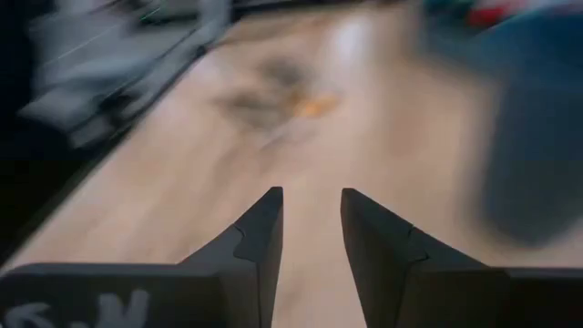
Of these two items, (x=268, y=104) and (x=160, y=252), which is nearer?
(x=160, y=252)

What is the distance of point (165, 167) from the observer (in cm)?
30.6

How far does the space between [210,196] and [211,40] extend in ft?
1.369

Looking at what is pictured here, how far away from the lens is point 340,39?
1.545 ft

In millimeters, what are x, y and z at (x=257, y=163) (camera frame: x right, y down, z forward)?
(-30, -3, 285)

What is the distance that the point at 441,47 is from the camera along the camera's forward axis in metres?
0.353

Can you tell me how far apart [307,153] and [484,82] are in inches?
8.45

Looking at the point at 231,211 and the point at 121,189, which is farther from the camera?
the point at 121,189

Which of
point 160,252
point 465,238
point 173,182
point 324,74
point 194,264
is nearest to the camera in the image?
point 194,264

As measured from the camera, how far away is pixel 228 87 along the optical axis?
1.358 ft

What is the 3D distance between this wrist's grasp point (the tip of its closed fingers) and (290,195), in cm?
13.9

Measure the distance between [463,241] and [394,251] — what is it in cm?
16.1

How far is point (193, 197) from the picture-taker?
266mm

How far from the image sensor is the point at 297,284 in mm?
191

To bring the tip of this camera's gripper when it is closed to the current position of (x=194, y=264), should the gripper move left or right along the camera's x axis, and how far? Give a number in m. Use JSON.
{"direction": "left", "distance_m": 0.029}

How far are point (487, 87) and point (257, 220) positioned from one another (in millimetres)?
336

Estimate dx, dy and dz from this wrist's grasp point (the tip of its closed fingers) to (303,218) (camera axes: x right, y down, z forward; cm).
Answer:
(0.1, 2.2, 11.9)

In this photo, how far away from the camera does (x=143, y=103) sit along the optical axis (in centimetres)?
41.2

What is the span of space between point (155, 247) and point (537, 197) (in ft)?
0.855

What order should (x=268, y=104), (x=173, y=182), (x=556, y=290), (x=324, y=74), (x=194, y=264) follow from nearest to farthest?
1. (x=556, y=290)
2. (x=194, y=264)
3. (x=173, y=182)
4. (x=268, y=104)
5. (x=324, y=74)

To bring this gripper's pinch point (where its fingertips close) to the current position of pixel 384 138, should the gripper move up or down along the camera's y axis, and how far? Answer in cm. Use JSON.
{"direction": "up", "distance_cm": 4.5}

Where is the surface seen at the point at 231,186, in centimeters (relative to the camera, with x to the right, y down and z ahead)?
(-5.1, 1.8, 26.8)

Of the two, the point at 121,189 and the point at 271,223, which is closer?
the point at 271,223

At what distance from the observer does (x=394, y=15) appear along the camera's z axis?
51.0 centimetres

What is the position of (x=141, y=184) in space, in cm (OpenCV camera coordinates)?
(-14.6, 1.8, 29.2)

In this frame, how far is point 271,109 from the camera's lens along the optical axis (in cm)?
35.2

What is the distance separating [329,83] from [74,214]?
311 mm
